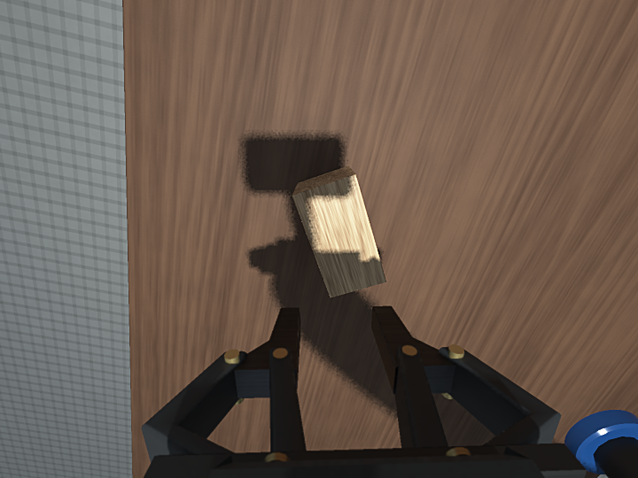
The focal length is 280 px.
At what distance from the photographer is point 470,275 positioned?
274mm

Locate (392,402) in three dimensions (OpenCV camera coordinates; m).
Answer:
(0.087, 0.195, 0.334)

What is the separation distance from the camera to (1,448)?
1770mm

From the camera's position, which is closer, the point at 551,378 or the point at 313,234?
the point at 313,234

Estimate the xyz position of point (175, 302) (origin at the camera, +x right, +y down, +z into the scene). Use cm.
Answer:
(-14.7, 6.5, 28.7)

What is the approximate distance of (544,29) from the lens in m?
0.203

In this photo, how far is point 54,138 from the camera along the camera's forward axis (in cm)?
111.3

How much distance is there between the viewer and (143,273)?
0.903 feet

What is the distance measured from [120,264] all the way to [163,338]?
4.133ft

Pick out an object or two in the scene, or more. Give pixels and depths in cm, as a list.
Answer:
- block (339,231): 20.2 cm

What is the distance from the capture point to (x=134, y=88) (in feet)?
0.715

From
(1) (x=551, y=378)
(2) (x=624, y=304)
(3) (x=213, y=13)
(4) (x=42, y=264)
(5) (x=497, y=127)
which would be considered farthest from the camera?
(4) (x=42, y=264)

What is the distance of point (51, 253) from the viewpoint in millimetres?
1290

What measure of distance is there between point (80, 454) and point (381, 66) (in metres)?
2.686

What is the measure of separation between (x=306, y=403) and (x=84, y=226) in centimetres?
139.1

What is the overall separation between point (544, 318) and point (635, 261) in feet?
0.310

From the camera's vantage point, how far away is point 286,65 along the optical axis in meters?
0.212
